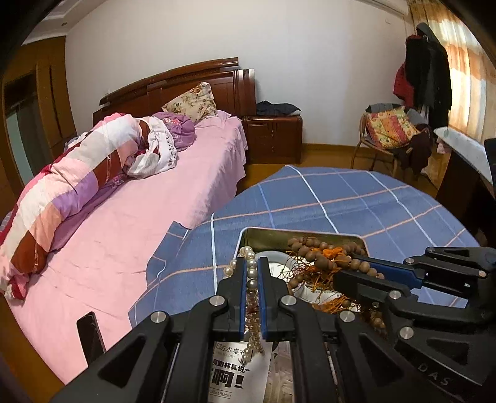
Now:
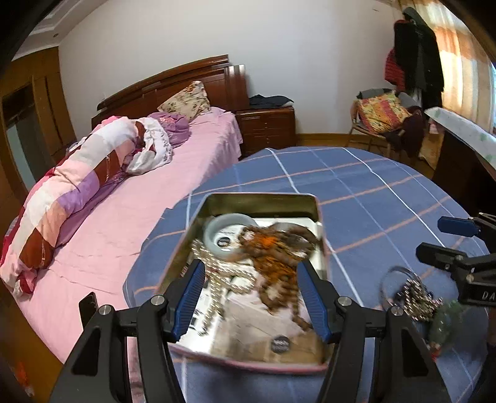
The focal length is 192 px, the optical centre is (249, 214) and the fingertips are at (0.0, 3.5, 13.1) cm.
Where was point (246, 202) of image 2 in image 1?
[285, 237]
